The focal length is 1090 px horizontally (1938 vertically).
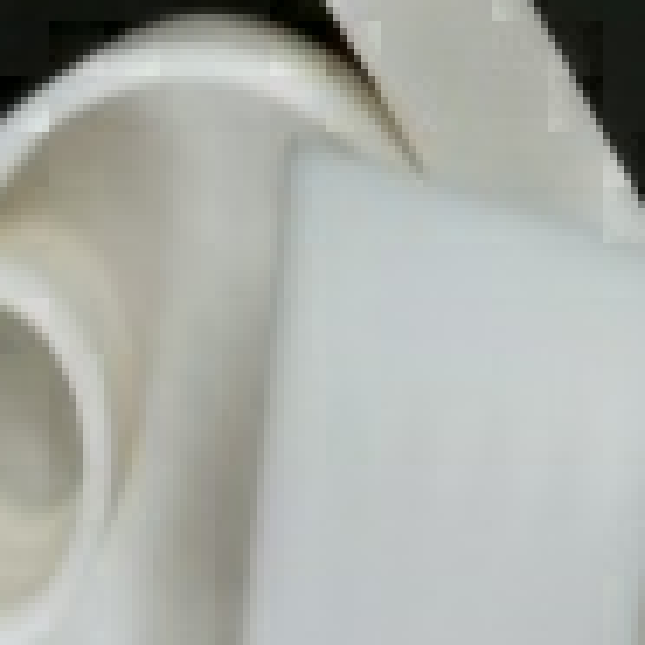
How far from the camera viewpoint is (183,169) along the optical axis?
0.177 meters

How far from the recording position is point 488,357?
93 mm

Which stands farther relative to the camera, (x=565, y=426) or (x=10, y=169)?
(x=10, y=169)

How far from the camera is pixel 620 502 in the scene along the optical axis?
9.4cm

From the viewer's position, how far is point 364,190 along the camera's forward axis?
0.303 feet

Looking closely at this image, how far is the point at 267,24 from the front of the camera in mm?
183

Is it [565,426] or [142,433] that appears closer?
[565,426]

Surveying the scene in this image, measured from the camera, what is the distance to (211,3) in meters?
0.183

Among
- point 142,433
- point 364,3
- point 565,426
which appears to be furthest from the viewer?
point 142,433

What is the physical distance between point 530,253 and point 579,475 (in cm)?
1.2

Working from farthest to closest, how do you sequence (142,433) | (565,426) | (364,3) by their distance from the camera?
(142,433)
(364,3)
(565,426)

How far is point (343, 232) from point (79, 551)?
0.270ft

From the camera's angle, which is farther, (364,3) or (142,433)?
(142,433)

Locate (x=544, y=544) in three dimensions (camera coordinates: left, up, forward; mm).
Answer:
(-19, -11, 95)

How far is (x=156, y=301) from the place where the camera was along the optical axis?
18.0 cm

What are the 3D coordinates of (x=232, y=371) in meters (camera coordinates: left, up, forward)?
(0.014, -0.004, 0.181)

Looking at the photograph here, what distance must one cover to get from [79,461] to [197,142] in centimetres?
3.4

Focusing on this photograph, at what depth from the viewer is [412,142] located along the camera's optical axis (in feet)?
0.511

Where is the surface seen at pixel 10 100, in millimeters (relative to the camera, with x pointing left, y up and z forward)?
(49, 20, 185)

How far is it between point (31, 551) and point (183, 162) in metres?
0.040

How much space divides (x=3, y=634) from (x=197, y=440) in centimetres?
3.4

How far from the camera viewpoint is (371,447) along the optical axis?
9.5 centimetres
